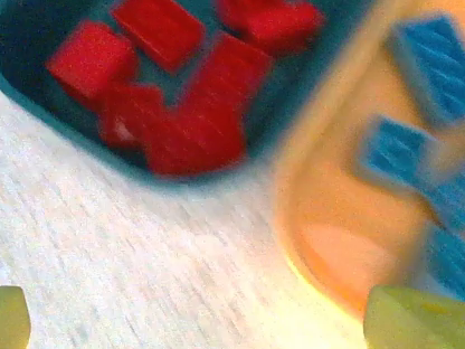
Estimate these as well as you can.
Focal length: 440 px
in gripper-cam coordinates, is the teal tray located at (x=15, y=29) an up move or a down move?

up

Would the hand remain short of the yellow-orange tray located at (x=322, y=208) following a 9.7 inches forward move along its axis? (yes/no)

no

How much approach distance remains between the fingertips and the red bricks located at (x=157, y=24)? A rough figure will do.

about 8 inches

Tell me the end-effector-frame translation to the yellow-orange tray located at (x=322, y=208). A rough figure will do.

right: 3 inches, down: 3 inches and forward: 5 inches

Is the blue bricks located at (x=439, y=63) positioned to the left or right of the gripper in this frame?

right

